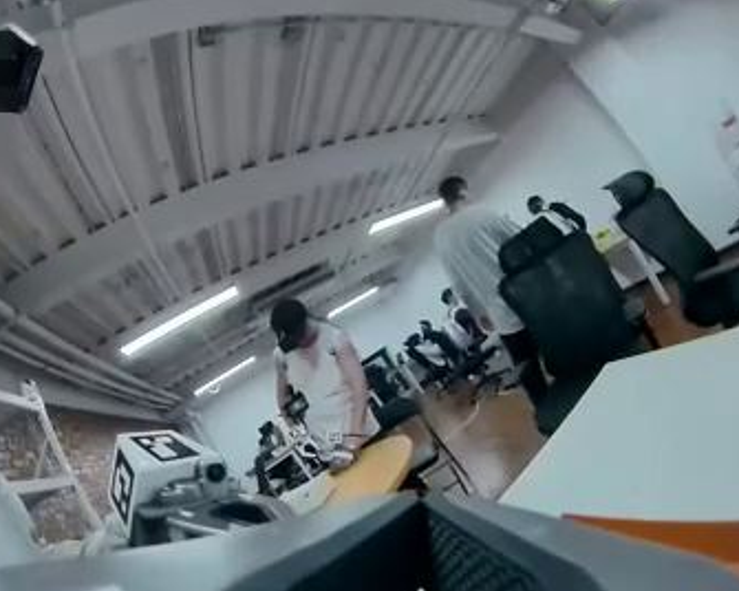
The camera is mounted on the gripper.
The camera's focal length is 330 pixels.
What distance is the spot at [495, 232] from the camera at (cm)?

The depth is 154.1 cm.

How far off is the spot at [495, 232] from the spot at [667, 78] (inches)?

99.8 in

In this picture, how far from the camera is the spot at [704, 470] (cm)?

21.3 cm, roughly.

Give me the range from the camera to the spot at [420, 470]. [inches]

Estimated at 70.1 in.

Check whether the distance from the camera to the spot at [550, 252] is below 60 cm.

No.

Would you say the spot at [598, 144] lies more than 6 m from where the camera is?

No.

